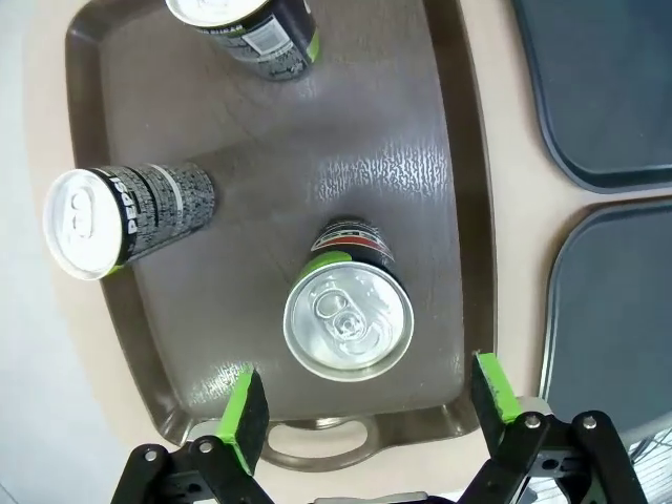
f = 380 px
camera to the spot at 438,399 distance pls Around 291 mm.
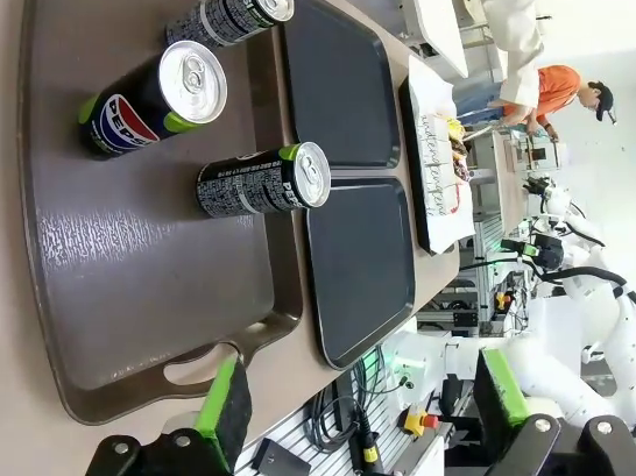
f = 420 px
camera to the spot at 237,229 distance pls Around 421 mm.
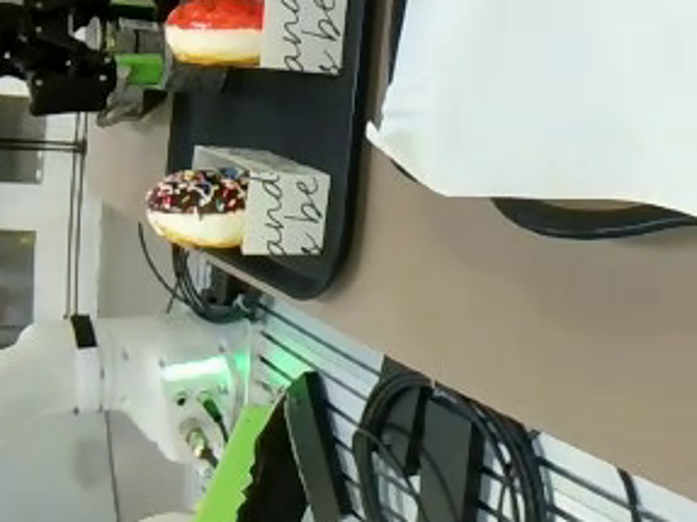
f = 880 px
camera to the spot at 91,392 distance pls Around 1037 mm.
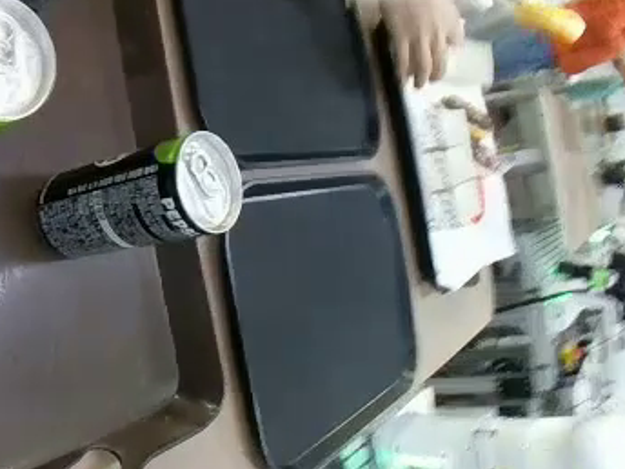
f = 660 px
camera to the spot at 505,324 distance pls Around 2969 mm.
